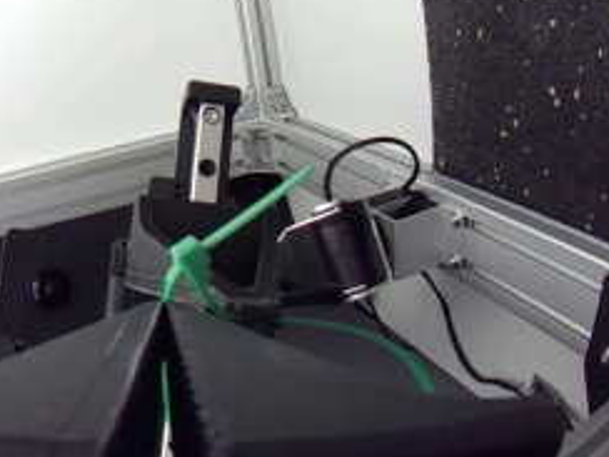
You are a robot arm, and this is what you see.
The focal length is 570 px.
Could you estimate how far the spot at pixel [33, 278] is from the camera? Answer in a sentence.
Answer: The z-distance from the camera to the spot at pixel [33, 278] is 199 mm.
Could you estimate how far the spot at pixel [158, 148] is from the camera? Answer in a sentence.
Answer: The z-distance from the camera to the spot at pixel [158, 148] is 761 mm.
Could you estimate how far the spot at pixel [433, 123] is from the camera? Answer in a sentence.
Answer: The z-distance from the camera to the spot at pixel [433, 123] is 517 mm.
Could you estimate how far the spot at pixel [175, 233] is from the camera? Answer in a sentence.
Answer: The z-distance from the camera to the spot at pixel [175, 233] is 179 mm.
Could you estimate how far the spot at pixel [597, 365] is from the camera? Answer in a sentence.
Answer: The z-distance from the camera to the spot at pixel [597, 365] is 363 mm.
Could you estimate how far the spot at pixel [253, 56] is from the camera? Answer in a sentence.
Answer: The z-distance from the camera to the spot at pixel [253, 56] is 791 mm.
